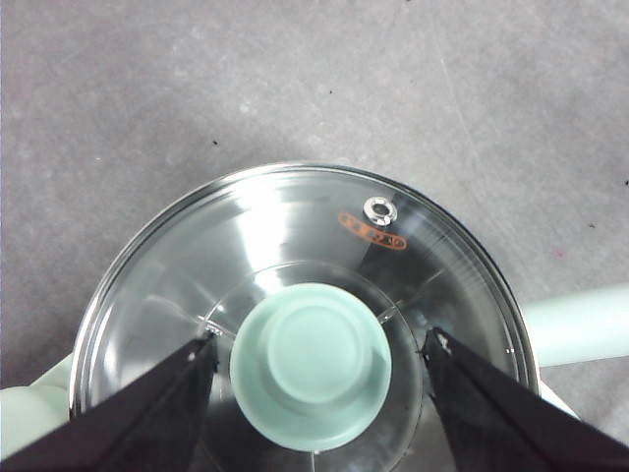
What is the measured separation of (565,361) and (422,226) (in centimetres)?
9.6

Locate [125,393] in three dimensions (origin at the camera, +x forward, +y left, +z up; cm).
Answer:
(8.9, 3.9, -3.1)

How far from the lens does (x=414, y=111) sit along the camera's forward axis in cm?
36.9

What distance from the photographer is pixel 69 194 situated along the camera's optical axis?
1.072 ft

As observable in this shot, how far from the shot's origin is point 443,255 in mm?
172

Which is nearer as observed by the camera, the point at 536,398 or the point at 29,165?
the point at 536,398

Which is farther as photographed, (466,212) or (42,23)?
(42,23)

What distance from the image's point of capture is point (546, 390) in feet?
0.803

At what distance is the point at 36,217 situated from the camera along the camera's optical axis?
31.9 centimetres

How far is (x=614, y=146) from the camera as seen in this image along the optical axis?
366mm

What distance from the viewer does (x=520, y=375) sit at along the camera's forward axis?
15.5cm

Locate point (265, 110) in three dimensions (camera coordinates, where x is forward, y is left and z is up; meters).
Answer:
(0.361, 0.045, 0.102)

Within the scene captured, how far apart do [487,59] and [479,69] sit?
14 mm

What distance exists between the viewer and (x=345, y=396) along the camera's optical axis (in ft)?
0.384

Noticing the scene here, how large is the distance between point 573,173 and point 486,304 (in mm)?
247

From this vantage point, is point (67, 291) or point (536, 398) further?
point (67, 291)

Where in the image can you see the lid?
(296, 256)

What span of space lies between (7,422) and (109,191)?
0.583ft
